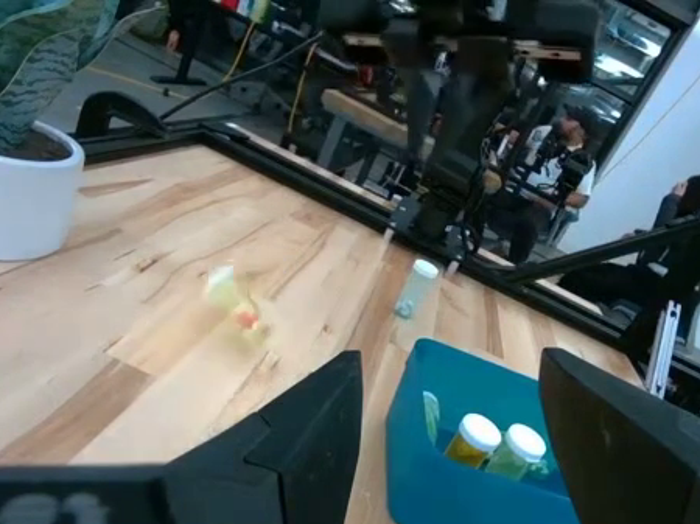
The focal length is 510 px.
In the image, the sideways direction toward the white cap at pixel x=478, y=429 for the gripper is right.
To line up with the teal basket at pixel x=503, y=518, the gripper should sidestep right.
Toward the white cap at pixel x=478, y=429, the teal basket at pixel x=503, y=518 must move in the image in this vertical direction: up.
